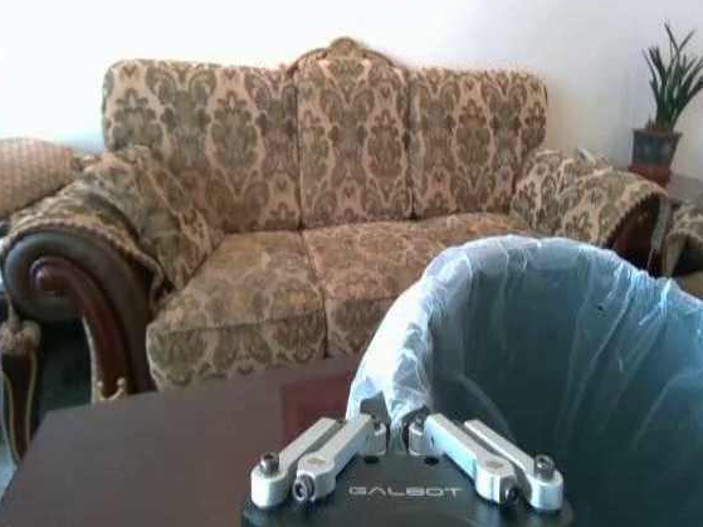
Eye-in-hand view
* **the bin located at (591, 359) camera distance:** 0.9 feet
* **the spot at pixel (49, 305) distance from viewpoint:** 3.8 feet
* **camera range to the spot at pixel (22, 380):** 4.1 feet
